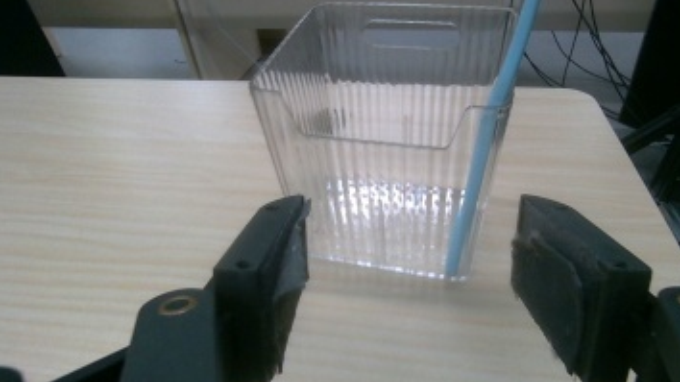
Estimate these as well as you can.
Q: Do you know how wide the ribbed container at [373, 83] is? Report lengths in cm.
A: 10.2 cm
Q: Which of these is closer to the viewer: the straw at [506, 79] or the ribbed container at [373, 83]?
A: the straw
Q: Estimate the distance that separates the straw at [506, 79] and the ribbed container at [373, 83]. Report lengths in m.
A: 0.109 m
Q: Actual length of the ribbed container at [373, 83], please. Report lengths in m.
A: 0.145 m
